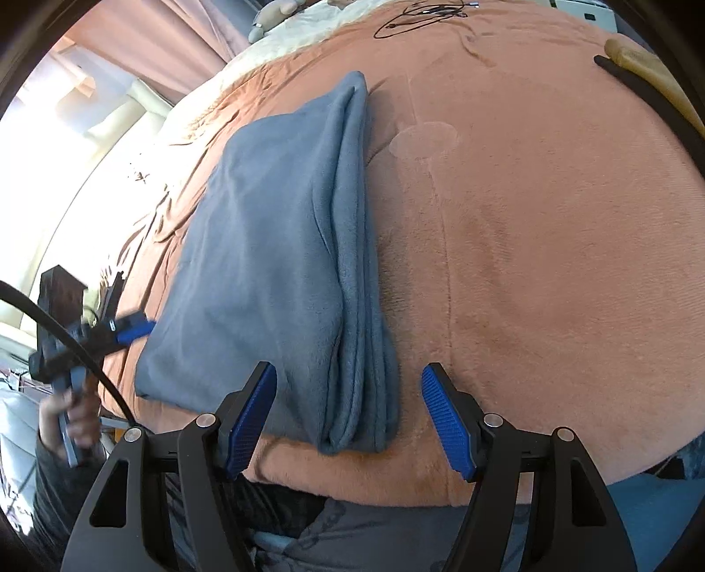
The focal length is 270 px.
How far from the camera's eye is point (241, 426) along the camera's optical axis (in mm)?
76

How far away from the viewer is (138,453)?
5.4 centimetres

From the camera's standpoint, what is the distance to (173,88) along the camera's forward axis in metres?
1.10

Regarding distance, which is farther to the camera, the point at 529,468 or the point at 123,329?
the point at 123,329

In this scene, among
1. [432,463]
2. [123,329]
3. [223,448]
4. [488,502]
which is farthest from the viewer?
[123,329]

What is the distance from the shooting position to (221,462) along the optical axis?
6.1 cm

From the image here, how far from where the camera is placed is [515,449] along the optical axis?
5.7cm

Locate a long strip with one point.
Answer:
(282, 263)

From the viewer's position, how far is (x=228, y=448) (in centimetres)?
6.6

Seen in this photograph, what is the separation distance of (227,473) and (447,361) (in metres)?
0.11

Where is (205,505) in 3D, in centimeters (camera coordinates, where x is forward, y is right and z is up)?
(4.3, -3.1, -4.5)

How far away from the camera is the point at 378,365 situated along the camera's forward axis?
133 millimetres

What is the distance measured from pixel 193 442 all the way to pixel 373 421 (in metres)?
0.08

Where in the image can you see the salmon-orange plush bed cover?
[550, 263]

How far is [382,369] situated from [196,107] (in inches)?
46.61

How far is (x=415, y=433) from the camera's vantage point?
4.67 inches

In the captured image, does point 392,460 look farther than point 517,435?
Yes

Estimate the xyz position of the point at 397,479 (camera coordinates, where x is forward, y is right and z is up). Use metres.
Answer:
(0.114, 0.022, -0.087)
